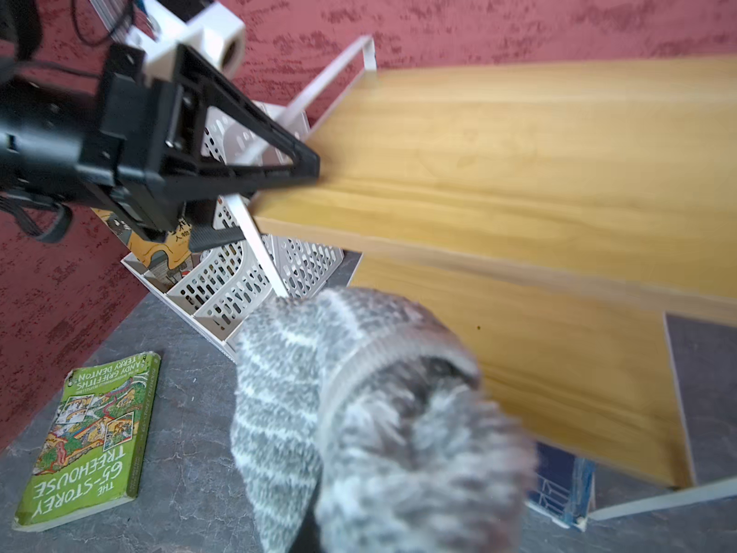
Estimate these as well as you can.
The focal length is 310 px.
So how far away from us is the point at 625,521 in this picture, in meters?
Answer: Roughly 0.334 m
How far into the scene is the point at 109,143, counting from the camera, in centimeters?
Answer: Roughly 12.6 cm
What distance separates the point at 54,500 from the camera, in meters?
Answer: Roughly 0.383 m
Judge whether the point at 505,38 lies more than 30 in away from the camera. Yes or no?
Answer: No
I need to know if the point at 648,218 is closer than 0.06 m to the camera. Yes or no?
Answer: No
